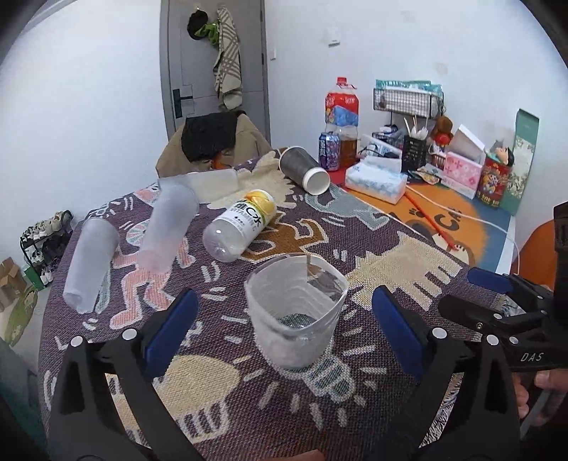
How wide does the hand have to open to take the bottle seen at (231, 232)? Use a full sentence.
A gripper closing on the bottle seen at (231, 232) needs an opening of about 5.7 centimeters.
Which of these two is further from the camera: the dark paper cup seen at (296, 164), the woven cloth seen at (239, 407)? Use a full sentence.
Of the dark paper cup seen at (296, 164) and the woven cloth seen at (239, 407), the camera is farther from the dark paper cup.
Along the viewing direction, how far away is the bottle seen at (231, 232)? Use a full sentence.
Measured from the camera, the bottle seen at (231, 232) is 29.2 centimeters away.
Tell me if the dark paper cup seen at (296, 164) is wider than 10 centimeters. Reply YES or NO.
NO
